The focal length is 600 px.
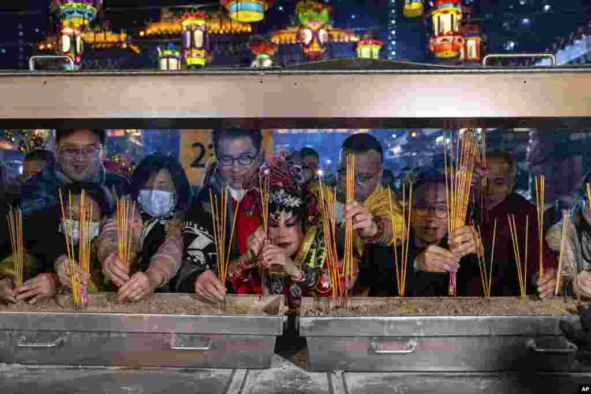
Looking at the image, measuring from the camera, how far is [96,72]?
1708mm

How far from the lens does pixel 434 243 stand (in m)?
2.51

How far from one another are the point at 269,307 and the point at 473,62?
1157 cm

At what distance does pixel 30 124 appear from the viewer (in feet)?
6.25

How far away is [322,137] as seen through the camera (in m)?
21.8

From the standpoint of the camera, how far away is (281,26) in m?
15.6

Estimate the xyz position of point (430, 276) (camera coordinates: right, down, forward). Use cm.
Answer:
(53, 31, 232)

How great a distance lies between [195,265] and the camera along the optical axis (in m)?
2.26

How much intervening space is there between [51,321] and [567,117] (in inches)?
62.0

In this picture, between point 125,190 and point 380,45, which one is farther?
point 380,45

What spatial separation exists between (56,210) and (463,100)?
175 centimetres

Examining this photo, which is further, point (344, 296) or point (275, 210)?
point (275, 210)

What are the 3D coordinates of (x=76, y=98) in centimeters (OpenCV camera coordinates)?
(-63, -29, 172)

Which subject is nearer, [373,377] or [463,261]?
[373,377]

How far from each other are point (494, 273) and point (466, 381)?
0.87 m

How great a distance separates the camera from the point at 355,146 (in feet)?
8.04

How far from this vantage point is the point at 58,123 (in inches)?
75.5

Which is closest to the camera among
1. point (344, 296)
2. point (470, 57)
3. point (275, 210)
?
point (344, 296)

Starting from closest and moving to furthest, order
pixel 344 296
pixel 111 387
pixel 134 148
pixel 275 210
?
1. pixel 111 387
2. pixel 344 296
3. pixel 275 210
4. pixel 134 148

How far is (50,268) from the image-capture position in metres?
2.41

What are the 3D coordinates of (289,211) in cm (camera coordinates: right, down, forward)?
(-2, 6, 228)

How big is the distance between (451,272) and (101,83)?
1247mm

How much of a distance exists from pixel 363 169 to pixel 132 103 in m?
1.08
